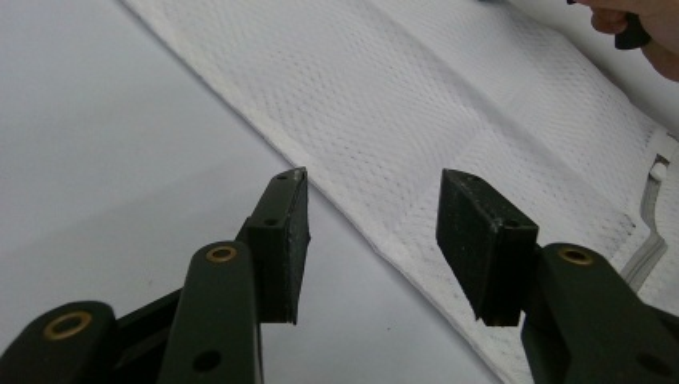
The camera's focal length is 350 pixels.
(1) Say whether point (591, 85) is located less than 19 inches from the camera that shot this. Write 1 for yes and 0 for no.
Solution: 1
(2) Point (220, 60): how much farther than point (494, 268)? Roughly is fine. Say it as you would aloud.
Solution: five inches
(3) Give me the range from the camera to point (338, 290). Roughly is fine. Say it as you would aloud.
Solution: six inches
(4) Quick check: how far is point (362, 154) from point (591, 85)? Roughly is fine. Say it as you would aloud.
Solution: ten inches
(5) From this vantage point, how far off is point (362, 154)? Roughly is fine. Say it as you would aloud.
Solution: eight inches
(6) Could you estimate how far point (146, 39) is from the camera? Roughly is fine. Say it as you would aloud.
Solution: seven inches
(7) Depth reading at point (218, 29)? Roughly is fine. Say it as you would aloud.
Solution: eight inches
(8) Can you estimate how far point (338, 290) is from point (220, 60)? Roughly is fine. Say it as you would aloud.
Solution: six inches
